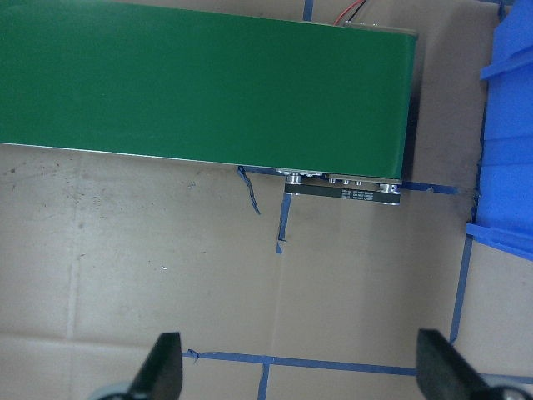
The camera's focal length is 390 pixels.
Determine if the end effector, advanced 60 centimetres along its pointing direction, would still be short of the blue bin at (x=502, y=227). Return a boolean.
false
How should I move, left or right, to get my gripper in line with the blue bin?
right
